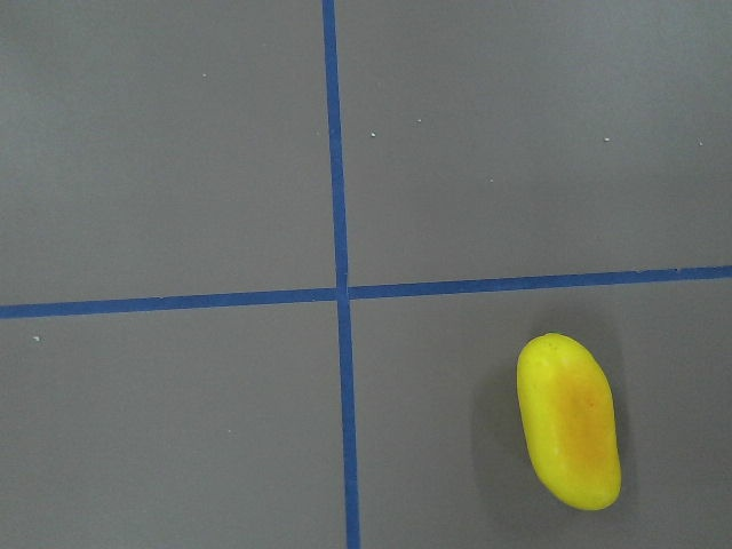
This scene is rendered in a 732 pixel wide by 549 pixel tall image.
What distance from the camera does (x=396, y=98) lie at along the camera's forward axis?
423 mm

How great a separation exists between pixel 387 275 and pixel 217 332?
0.439 ft

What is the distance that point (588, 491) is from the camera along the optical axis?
0.348m

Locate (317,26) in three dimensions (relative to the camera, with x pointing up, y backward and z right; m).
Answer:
(0.202, -0.428, -0.040)

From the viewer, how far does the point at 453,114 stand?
423 millimetres

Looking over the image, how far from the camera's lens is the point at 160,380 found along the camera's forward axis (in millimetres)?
392

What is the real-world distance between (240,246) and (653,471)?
35.4 cm

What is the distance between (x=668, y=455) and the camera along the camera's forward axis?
0.399m

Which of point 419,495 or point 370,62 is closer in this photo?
point 419,495

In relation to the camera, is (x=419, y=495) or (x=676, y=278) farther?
(x=676, y=278)

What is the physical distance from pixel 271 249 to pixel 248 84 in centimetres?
13.4

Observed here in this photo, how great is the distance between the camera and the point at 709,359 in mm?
408

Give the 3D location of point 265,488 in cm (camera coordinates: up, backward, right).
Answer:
(-15.3, -38.5, -7.3)

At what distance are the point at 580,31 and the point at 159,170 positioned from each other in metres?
0.356

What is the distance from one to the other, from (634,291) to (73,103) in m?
0.459

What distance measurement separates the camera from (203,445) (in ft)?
1.271

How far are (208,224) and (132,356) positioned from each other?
0.113 m

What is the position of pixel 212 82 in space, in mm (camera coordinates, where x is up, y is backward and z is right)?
(153, -419, -122)

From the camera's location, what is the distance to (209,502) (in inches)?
15.08

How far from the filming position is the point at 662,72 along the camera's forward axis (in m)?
0.433
